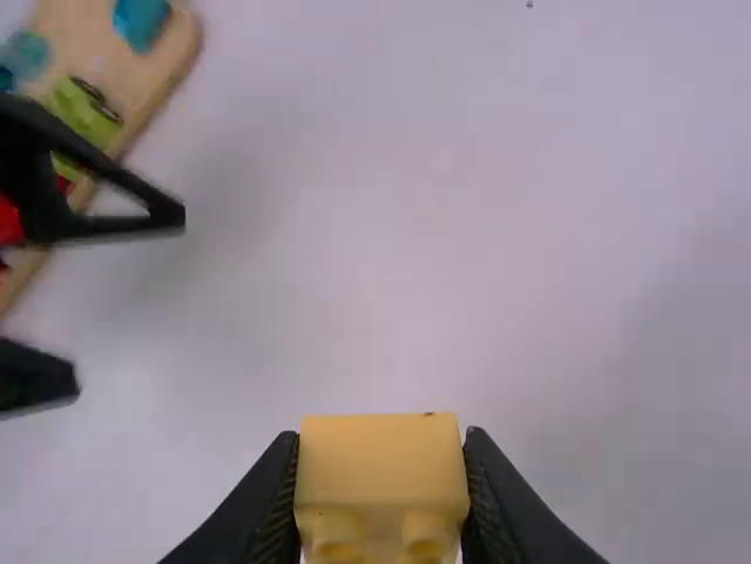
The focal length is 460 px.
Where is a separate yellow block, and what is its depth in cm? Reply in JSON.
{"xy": [381, 498], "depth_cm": 7.8}
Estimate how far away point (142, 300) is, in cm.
30.8
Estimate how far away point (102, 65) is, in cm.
42.6
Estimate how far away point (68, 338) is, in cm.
33.6
